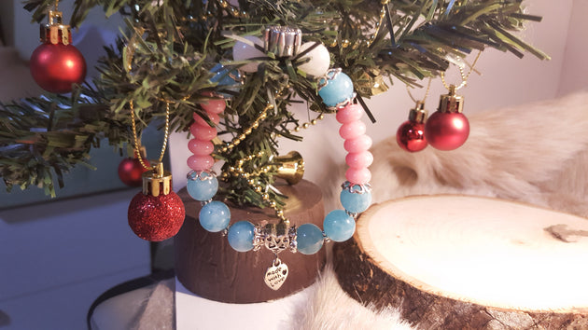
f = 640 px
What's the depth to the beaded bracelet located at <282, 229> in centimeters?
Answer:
22.8 centimeters
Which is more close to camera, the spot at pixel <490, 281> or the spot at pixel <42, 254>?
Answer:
The spot at pixel <490, 281>
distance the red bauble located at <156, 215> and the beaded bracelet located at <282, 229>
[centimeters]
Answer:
4.7 centimeters
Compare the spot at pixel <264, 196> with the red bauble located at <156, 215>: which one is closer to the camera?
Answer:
The red bauble located at <156, 215>
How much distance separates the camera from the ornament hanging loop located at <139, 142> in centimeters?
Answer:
22.2 centimeters
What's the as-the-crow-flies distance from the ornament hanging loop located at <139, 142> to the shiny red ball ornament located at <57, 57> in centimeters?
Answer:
4.1 centimeters
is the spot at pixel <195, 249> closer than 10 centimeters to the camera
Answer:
No
